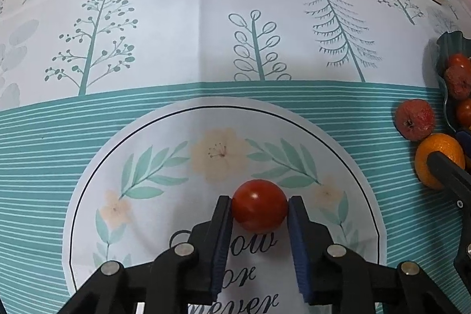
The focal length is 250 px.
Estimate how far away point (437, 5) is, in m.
0.257
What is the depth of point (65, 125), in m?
0.128
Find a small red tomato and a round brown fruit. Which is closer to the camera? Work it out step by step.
Small red tomato: pixel (258, 205), depth ≈ 11.2 cm
Round brown fruit: pixel (414, 120), depth ≈ 14.4 cm
Comparison: 11.2 < 14.4
Answer: small red tomato
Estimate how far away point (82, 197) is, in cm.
11.7
